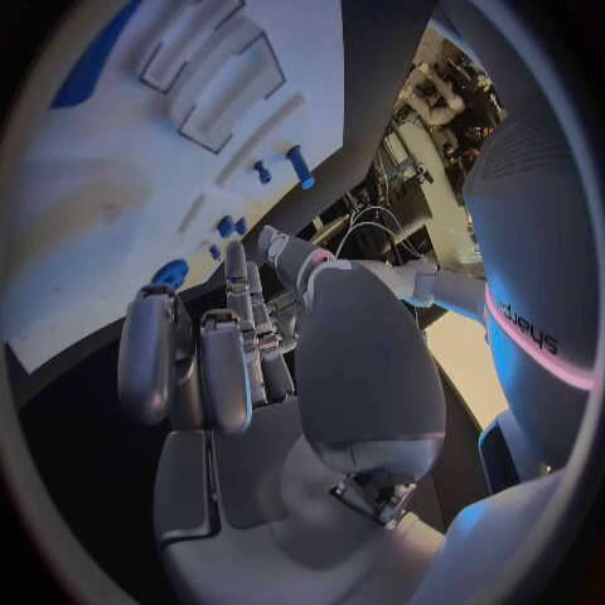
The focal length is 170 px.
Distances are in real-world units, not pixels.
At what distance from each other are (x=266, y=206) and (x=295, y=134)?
0.449 ft

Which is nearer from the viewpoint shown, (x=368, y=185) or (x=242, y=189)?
(x=242, y=189)

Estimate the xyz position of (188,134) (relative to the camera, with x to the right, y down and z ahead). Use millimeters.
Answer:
(-66, -82, 70)

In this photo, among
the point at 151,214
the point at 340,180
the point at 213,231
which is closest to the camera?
the point at 151,214

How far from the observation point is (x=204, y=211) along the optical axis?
0.17 m

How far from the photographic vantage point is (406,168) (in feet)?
3.59

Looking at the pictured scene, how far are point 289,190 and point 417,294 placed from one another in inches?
16.76

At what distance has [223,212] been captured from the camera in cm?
19.9

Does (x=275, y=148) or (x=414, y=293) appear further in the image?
(x=414, y=293)

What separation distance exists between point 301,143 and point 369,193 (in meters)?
0.61

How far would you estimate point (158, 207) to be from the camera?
0.372ft

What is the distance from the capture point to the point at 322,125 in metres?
0.17

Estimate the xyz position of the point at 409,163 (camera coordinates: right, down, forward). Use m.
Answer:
(0.916, -0.920, 1.039)

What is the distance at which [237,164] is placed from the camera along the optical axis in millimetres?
144

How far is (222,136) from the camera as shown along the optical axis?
0.300ft

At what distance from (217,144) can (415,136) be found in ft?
10.56

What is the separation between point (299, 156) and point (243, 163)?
69 mm

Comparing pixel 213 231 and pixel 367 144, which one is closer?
pixel 213 231

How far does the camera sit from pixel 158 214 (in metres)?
0.12

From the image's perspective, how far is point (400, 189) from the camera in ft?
3.90

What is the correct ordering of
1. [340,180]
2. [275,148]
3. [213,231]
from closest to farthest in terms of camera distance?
1. [275,148]
2. [213,231]
3. [340,180]

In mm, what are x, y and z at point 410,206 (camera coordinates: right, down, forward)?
(949, -652, 1158)

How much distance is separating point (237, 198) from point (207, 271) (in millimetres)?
207
